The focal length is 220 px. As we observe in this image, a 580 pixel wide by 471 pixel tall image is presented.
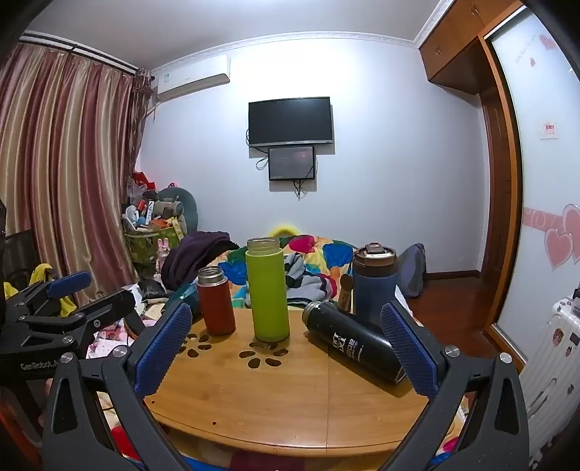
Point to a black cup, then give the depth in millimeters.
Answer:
(353,341), 284 millimeters

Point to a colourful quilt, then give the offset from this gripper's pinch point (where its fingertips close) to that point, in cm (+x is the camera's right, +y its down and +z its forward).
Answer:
[311, 253], offset (12.5, 2.7, 93.2)

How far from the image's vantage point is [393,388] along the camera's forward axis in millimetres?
231

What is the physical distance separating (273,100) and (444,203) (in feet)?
6.157

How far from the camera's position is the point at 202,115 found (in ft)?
6.233

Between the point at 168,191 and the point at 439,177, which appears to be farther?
the point at 168,191

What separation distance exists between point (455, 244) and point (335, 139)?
1.612 meters

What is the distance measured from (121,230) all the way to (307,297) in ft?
6.400

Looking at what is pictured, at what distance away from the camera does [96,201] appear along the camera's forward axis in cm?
141.1

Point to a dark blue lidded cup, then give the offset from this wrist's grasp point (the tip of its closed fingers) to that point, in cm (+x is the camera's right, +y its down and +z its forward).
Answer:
(373, 280), offset (14.1, 2.9, 20.8)

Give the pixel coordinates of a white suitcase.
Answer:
(554, 362)

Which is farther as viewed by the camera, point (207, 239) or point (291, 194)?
point (291, 194)

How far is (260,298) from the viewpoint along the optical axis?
0.356 m

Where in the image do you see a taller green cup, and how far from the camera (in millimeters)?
(267, 287), 350 millimeters

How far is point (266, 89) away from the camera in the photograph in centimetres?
176.2

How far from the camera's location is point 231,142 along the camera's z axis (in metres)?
1.933

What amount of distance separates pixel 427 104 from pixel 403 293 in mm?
1829

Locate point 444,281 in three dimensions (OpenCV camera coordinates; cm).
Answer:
(168.7, 43.4, 189.3)

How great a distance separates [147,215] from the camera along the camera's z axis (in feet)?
6.054

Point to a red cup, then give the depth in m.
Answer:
(216, 300), 0.374 m

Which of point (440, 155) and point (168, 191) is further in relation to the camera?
point (168, 191)

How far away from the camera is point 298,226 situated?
6.695 ft

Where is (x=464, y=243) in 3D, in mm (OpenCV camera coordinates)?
(1890, 29, 1792)
